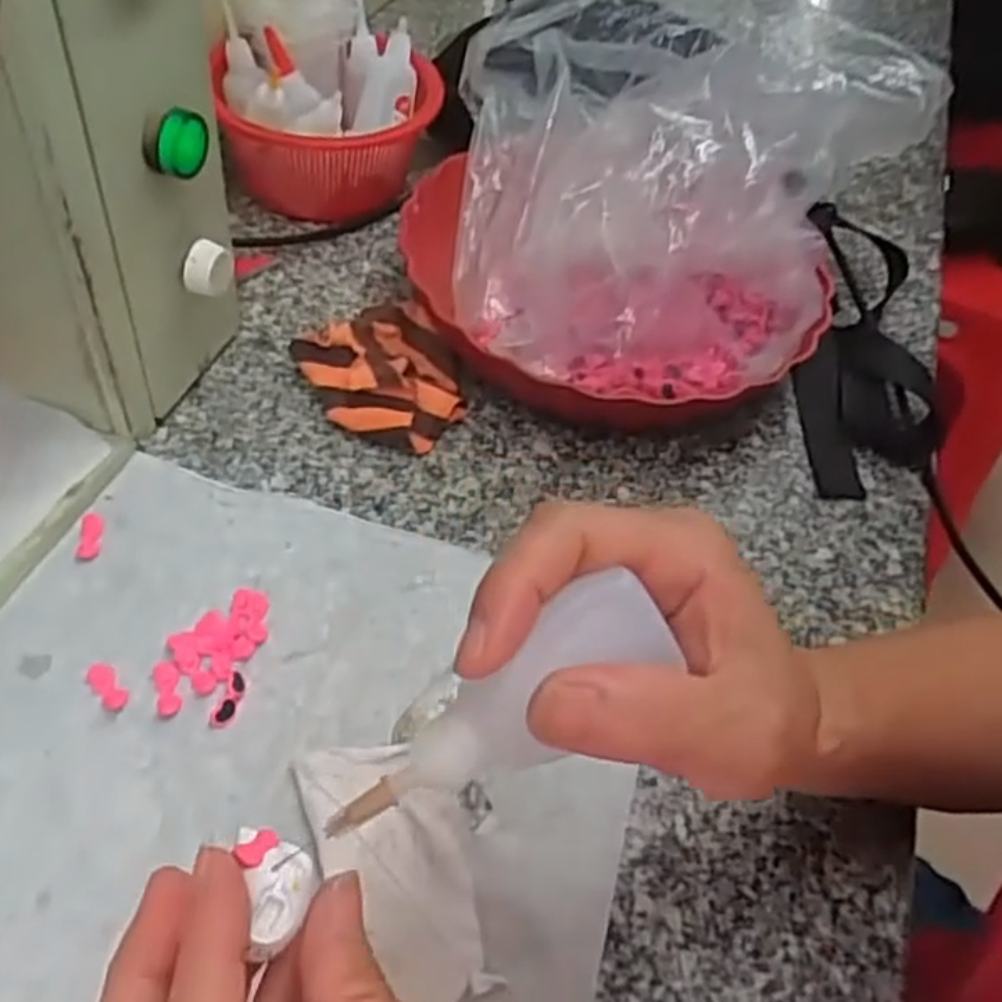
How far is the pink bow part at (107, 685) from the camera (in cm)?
38.2
